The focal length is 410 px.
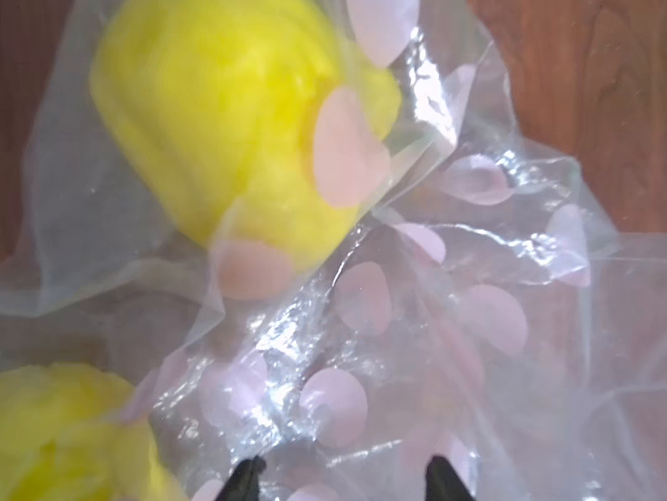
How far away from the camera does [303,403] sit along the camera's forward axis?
157 millimetres

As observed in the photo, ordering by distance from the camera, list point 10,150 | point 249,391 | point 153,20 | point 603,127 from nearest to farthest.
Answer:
1. point 153,20
2. point 10,150
3. point 249,391
4. point 603,127

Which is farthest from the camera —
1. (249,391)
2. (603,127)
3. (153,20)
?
(603,127)

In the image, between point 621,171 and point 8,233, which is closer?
point 8,233

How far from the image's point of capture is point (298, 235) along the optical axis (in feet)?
0.31

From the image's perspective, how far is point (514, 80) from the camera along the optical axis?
6.88 inches

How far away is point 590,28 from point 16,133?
0.23 meters

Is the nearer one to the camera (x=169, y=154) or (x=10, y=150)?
(x=169, y=154)

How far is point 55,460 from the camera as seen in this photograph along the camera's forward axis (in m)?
0.09

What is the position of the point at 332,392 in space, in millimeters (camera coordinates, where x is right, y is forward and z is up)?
(0, 161, -51)

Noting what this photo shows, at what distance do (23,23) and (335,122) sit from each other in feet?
0.33

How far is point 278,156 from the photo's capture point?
0.09 metres

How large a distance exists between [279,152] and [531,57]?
14.8cm

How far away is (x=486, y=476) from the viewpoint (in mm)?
186

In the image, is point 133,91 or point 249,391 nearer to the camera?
point 133,91

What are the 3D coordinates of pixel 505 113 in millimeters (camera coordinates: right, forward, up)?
(75, 175, 56)

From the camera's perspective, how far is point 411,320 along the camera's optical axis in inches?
6.66

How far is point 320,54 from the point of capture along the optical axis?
90mm

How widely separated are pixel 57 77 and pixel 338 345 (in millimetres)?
123

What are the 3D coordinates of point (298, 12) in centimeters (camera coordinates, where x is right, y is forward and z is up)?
(-0.8, 9.0, 4.9)

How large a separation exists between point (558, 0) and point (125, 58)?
0.18 meters

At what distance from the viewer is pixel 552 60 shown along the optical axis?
18.1 cm

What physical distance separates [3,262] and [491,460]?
197 mm
